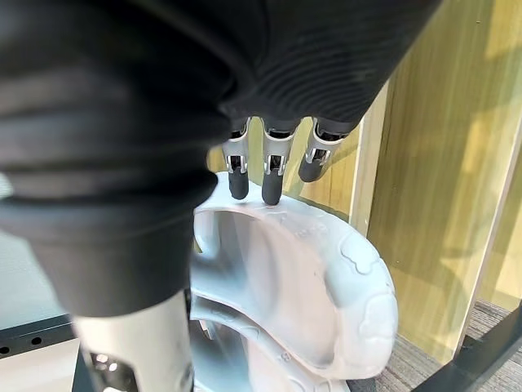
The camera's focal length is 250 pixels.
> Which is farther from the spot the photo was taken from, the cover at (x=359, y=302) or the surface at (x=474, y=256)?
The farther one is the surface at (x=474, y=256).
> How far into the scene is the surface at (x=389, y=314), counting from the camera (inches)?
Close to 4.7 inches.
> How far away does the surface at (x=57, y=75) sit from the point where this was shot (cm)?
Maybe 3.2 centimeters.
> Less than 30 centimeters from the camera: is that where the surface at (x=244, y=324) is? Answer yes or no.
yes
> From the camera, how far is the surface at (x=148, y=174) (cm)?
Close to 4.5 centimeters.
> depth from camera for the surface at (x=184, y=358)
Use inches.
About 2.6 inches from the camera.
